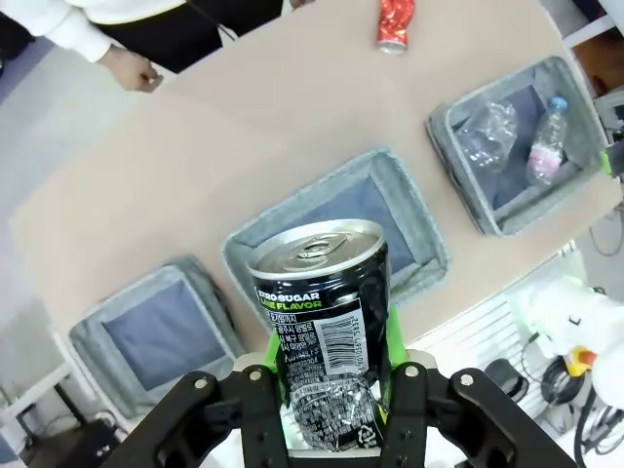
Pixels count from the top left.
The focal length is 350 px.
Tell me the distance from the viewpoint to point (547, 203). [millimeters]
about 494 millimeters
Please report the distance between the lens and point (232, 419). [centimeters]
about 9.9 centimeters
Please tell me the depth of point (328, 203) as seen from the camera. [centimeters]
about 54.9 centimeters
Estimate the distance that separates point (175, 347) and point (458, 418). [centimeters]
about 59.7 centimeters
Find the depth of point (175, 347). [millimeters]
about 588 millimeters
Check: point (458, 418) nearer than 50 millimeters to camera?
no
